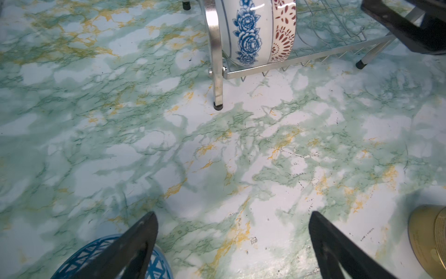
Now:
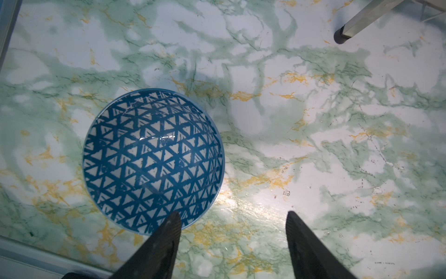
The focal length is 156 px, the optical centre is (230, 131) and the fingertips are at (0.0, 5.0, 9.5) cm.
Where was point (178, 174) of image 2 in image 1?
out of view
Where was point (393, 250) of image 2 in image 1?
[362, 218]
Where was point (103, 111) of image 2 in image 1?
out of view
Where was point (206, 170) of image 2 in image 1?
out of view
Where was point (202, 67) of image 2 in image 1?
[130, 191]
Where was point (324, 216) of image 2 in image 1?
[295, 235]
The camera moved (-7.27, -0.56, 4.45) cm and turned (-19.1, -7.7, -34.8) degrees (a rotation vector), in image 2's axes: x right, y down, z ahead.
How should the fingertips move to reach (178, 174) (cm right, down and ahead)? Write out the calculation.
Same point in image 1: out of view, so can't triangulate
Depth ≈ 17.9 cm
Right of the camera ≈ -6.0 cm
Down from the camera ≈ 4.6 cm
From the fingertips = (right, down, depth) − fingertips = (-6.0, 4.6, 17.9) − (0.0, 5.0, 9.5) = (-6.0, -0.4, 8.4) cm
Between the fingers? no
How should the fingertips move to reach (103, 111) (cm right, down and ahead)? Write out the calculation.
Same point in image 1: out of view, so can't triangulate
Depth ≈ 12.8 cm
Right of the camera = (x − centre x) × depth ÷ focal length = (103 − 230) × 12.8 ÷ 156 = -10.4 cm
Down from the camera = (y − centre y) × depth ÷ focal length = (111 − 131) × 12.8 ÷ 156 = -1.6 cm
From the fingertips = (right, down, depth) − fingertips = (-10.4, -1.6, 12.8) − (0.0, 5.0, 9.5) = (-10.4, -6.6, 3.3) cm
Between the fingers? no
